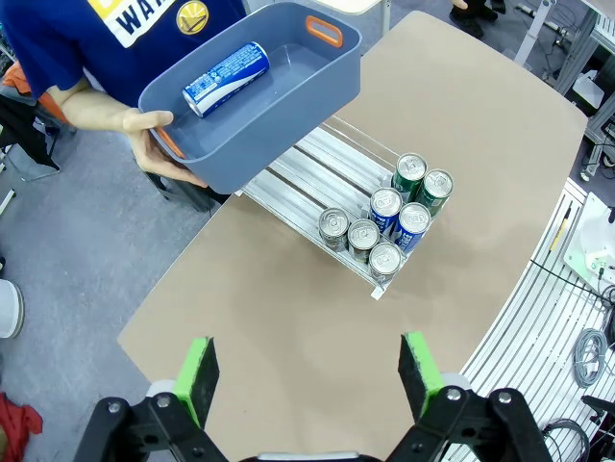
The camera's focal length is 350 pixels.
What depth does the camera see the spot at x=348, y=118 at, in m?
About 0.754m from the camera.
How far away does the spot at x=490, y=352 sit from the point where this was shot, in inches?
Somewhere near 27.6in.
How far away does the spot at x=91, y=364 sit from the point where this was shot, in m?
I'd estimate 1.539m.
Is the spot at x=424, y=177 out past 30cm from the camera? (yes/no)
Yes.
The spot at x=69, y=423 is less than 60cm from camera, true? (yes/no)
No.
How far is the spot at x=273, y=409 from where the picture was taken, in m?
About 0.607m from the camera.
